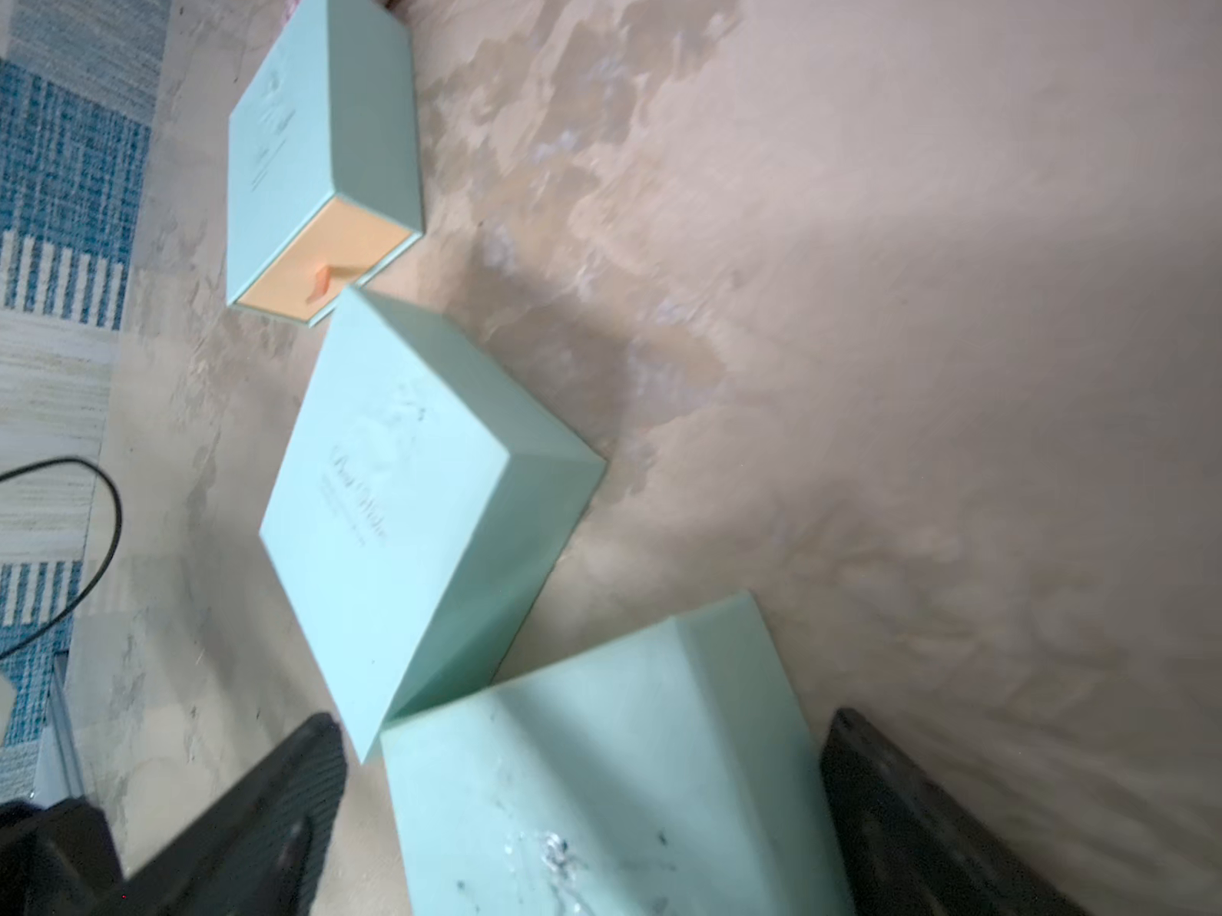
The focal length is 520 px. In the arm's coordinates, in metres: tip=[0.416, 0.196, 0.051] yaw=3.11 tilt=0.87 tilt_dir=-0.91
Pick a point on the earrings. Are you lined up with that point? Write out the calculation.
Earrings: pixel (554, 852)
Going straight down, the gripper lands at: (582, 746)
Offset right in the picture ≈ -0.005 m
Offset up in the picture ≈ -0.018 m
Picture right, in the arm's axes = (cos(yaw), sin(yaw)) = (cos(3.11), sin(3.11)) = (-1.000, 0.032)
Picture up, in the arm's axes = (-sin(yaw), cos(yaw)) = (-0.032, -1.000)
Move = offset right × picture right + offset up × picture up = -0.005 × (-1.000, 0.032) + (-0.018) × (-0.032, -1.000) = (0.006, 0.018) m
Target = tip + move = (0.416, 0.196) + (0.006, 0.018) = (0.422, 0.214) m
Distance to move = √(0.006² + 0.018²) = 0.019 m
Lined up (within 0.02 m)? 0.019 < 0.02, so yes
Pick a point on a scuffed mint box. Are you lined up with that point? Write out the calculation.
Scuffed mint box: pixel (647, 752)
Going straight down, the gripper lands at: (582, 746)
Offset right in the picture ≈ 0.015 m
Offset up in the picture ≈ 0.002 m
Picture right, in the arm's axes = (cos(yaw), sin(yaw)) = (cos(3.11), sin(3.11)) = (-1.000, 0.032)
Picture up, in the arm's axes = (-sin(yaw), cos(yaw)) = (-0.032, -1.000)
Move = offset right × picture right + offset up × picture up = 0.015 × (-1.000, 0.032) + 0.002 × (-0.032, -1.000) = (-0.015, -0.002) m
Target = tip + move = (0.416, 0.196) + (-0.015, -0.002) = (0.401, 0.194) m
Distance to move = √((-0.015)² + (-0.002)²) = 0.015 m
Lined up (within 0.02 m)? 0.015 < 0.02, so yes
